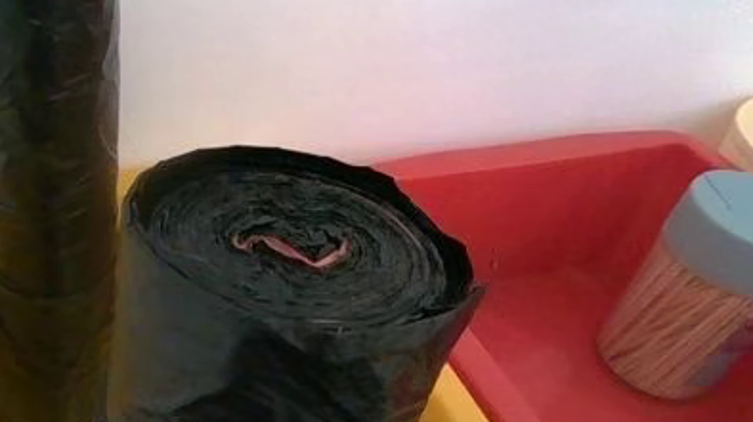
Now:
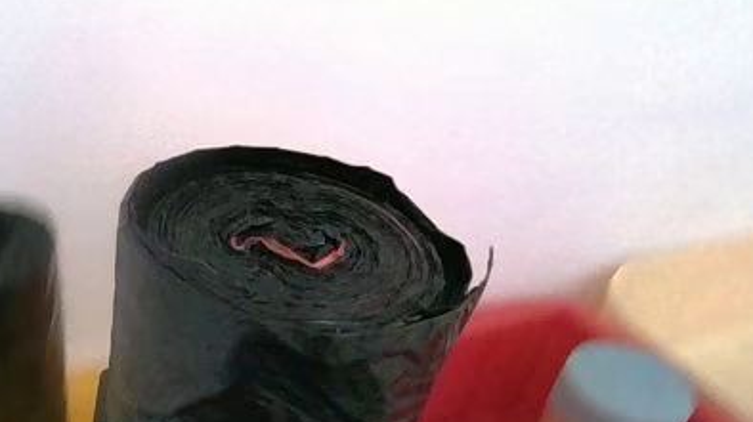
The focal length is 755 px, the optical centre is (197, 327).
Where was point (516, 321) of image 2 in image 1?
[625, 151]
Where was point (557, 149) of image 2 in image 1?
out of view
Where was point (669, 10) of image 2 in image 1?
out of view
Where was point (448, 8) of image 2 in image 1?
out of view
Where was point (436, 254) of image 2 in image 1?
on the gripper
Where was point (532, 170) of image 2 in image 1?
out of view
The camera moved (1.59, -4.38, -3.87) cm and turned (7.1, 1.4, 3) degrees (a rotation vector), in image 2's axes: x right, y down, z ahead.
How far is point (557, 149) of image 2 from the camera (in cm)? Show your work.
Same point in image 1: out of view, so can't triangulate
Depth by eye ≈ 33.7 cm
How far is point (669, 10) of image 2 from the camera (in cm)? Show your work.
Same point in image 1: out of view, so can't triangulate
Depth by eye ≈ 31.5 cm
